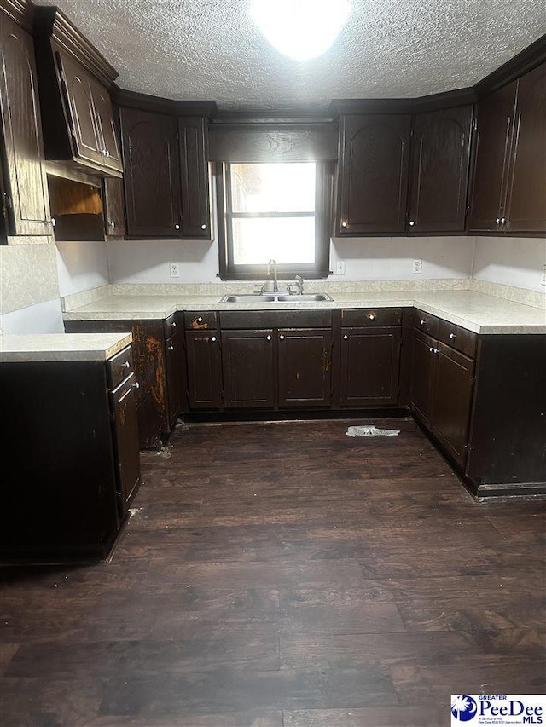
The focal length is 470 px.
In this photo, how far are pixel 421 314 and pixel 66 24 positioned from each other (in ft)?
8.24

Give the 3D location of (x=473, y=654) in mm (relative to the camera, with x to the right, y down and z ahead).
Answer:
(663, 967, 1569)

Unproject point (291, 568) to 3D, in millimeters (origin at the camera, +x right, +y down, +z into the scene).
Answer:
(77, 867, 1997)

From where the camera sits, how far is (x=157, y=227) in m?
3.36

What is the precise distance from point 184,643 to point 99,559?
64 cm

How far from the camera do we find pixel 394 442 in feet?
10.5

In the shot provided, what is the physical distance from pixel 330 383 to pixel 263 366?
0.51m

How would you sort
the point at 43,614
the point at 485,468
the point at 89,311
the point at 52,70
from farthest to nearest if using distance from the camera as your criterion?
the point at 89,311 → the point at 485,468 → the point at 52,70 → the point at 43,614

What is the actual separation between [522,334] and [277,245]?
2.06 metres

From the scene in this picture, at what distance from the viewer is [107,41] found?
2299mm

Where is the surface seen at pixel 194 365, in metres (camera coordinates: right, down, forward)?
(-0.57, 0.01, 3.41)

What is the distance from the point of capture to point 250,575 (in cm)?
196

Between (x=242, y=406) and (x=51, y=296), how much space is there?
4.85 ft

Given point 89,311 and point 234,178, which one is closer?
point 89,311

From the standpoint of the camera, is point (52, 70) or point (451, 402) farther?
point (451, 402)

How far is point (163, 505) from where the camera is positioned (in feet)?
8.13

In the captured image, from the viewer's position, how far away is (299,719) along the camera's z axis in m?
1.37

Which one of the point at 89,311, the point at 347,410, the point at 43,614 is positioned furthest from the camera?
the point at 347,410

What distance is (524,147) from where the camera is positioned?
103 inches

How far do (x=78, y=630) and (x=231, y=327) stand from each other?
2.09 metres

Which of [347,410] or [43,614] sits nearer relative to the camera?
[43,614]

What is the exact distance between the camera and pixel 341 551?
6.88ft

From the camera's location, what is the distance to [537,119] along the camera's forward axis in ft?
8.14
